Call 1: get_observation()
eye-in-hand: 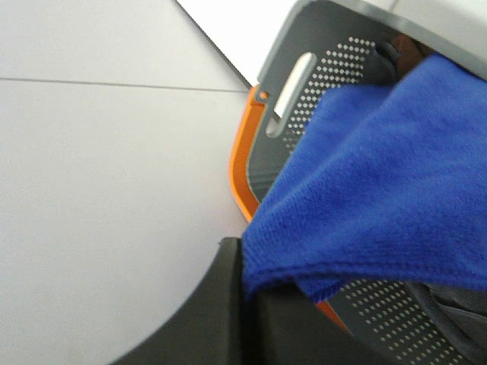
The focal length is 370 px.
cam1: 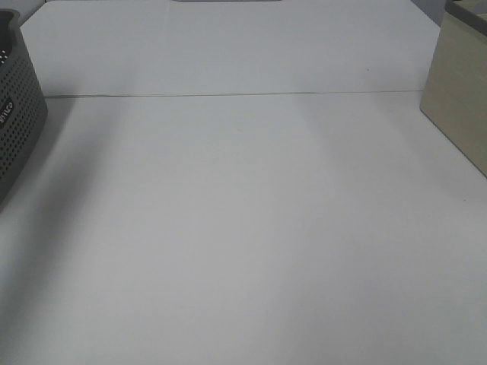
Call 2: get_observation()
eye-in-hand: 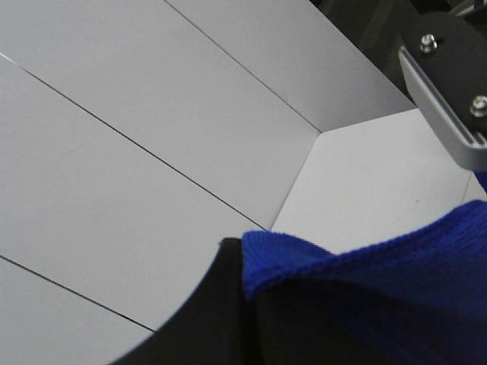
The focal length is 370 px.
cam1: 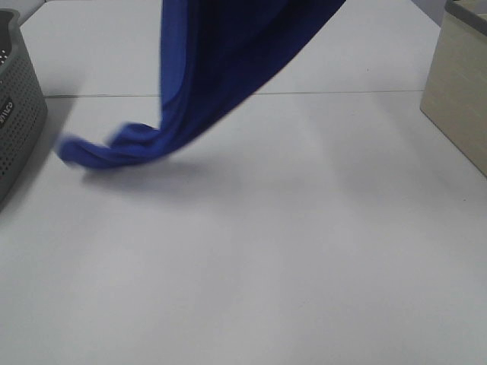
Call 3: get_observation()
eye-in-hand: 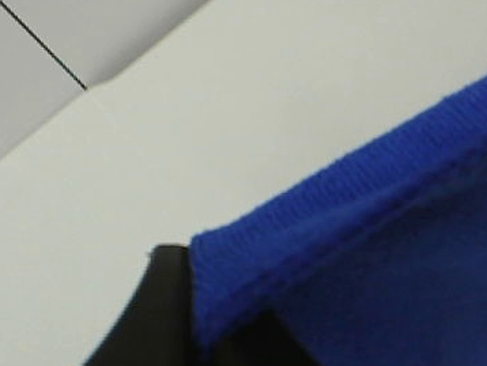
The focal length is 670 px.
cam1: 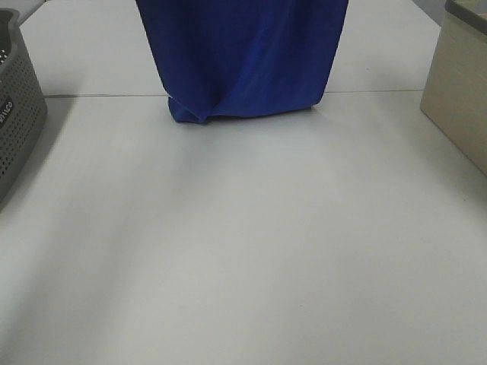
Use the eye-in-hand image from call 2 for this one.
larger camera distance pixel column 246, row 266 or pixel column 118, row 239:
pixel column 118, row 239
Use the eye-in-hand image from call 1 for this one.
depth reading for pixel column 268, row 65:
405mm
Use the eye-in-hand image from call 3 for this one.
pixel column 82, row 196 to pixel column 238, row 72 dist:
241mm
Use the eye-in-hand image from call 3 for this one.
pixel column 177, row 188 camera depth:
744mm
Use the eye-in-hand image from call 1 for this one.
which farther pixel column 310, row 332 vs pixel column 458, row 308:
pixel column 458, row 308
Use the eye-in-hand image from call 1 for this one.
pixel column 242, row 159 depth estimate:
482mm
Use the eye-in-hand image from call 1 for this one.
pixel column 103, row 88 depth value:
564mm
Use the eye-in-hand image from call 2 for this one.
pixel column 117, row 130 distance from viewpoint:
971mm
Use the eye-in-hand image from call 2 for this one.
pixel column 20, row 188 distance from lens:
859mm
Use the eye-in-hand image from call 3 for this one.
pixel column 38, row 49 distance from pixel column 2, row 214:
216mm
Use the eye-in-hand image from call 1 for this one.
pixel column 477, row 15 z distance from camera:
410mm
